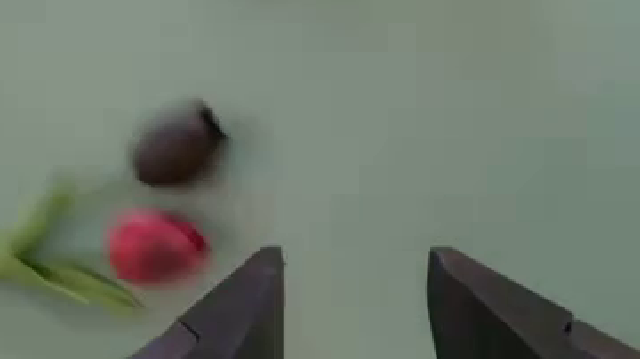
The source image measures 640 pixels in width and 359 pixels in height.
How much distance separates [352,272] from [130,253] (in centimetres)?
9.6

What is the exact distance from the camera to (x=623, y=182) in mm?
216

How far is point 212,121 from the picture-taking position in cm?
25.0

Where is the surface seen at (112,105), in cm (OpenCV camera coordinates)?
(-10.4, -3.7, 28.7)

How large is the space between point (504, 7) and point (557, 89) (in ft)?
0.13

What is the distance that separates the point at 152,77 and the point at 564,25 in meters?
0.19

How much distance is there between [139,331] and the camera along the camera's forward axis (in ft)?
0.93

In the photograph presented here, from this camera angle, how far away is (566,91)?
8.76 inches

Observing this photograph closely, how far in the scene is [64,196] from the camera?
0.29m

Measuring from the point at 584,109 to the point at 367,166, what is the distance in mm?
88

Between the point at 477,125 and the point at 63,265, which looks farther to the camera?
the point at 63,265

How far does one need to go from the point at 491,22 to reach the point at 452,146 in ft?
0.17

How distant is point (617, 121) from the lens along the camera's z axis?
0.22m

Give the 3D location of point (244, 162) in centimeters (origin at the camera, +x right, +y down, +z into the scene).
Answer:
(-3.5, -0.8, 26.5)

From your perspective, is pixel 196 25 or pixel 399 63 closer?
pixel 399 63

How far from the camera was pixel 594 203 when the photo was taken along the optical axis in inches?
8.64

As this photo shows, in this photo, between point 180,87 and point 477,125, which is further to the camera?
point 180,87

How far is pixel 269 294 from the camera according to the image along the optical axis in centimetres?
8.3

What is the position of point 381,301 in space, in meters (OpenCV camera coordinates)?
(0.026, 0.051, 0.245)

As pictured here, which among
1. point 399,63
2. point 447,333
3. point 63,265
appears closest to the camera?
point 447,333

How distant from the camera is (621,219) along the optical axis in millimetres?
216

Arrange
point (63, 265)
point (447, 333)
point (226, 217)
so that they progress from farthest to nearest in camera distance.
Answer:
1. point (63, 265)
2. point (226, 217)
3. point (447, 333)

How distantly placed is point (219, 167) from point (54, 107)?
10.2 cm
